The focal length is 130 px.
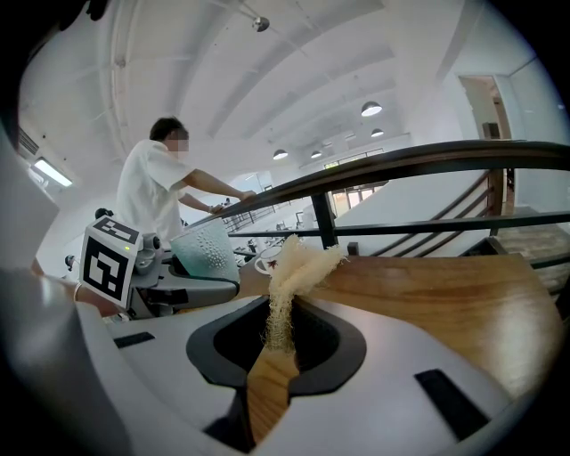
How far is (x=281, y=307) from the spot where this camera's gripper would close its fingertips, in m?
0.018

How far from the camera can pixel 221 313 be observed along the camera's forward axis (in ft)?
0.225

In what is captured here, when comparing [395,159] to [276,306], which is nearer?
[276,306]

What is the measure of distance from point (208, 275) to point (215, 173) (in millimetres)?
4636

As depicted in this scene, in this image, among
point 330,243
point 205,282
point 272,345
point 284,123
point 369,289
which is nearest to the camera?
point 272,345

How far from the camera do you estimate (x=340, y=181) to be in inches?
15.97

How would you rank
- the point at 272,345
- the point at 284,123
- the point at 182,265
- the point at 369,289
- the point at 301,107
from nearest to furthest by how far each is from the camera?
the point at 272,345
the point at 182,265
the point at 369,289
the point at 301,107
the point at 284,123

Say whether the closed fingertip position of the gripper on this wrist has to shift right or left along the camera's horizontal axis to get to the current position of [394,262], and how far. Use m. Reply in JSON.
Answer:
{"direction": "right", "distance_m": 0.323}

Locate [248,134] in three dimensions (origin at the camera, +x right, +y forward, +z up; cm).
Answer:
(-107.4, 382.7, 308.0)

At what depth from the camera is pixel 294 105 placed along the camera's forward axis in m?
3.013

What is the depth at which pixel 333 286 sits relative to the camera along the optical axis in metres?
0.325

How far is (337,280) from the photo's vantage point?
1.111 feet

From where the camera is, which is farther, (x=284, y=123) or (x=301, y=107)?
(x=284, y=123)

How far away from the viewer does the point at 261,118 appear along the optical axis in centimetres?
325.8

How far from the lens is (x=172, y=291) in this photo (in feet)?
0.354

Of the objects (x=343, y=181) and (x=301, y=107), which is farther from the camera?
(x=301, y=107)

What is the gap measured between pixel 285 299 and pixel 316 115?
5171 millimetres

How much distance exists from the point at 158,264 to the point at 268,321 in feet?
0.522

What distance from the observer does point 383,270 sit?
303 millimetres

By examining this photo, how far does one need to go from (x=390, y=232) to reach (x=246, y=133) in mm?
4779

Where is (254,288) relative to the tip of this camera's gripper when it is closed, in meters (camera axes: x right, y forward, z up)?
(-0.086, 0.325, -0.148)

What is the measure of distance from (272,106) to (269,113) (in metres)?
0.260

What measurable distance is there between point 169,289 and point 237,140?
494.3 centimetres

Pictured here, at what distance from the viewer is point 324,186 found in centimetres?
45.0

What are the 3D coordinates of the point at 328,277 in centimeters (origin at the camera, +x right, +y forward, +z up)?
(13.4, 36.5, -14.1)

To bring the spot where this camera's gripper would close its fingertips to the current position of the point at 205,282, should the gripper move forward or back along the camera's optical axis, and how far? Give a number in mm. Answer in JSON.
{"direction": "forward", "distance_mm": 26}

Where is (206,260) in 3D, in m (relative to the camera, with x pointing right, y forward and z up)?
(-0.089, 0.145, -0.037)
